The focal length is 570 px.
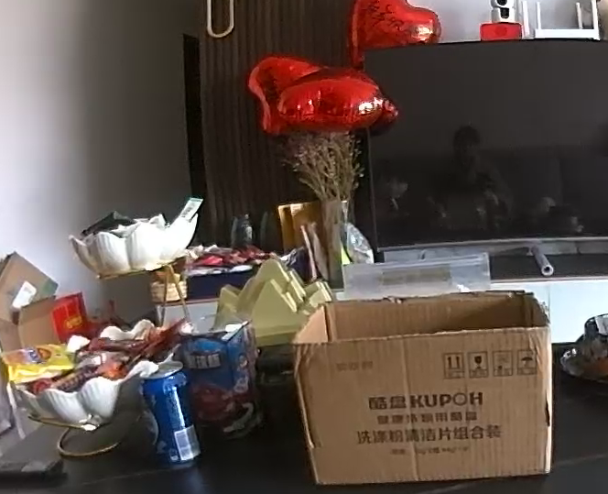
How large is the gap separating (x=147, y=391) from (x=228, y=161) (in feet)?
5.431

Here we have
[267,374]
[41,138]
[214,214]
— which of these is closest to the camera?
[267,374]

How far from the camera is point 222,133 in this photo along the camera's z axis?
7.159ft

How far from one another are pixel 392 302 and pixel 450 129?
1.363m

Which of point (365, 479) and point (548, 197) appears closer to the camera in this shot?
point (365, 479)

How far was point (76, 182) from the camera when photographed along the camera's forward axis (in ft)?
10.076

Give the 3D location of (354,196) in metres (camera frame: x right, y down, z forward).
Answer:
(0.171, -0.175, 1.974)

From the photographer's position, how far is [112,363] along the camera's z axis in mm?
724

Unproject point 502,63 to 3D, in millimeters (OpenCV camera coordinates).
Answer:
(612, -642, 1759)

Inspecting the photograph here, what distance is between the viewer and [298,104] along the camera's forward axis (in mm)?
1722

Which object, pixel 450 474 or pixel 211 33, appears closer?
pixel 450 474

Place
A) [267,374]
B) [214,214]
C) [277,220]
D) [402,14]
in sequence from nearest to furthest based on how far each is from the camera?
[267,374] < [402,14] < [277,220] < [214,214]

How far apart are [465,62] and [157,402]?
1.578 m

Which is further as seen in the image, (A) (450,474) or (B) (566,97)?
(B) (566,97)

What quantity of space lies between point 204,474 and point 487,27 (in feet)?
5.519

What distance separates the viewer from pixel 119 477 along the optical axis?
0.616 meters

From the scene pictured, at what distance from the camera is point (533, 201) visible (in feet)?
5.918

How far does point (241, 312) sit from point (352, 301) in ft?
0.723

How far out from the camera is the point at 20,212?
262.9 cm

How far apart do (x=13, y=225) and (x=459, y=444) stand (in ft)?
8.758

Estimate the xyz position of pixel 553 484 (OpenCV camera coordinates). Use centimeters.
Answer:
(22.6, 21.6, 44.7)

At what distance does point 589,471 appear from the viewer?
1.490 ft

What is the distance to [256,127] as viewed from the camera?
2137 mm
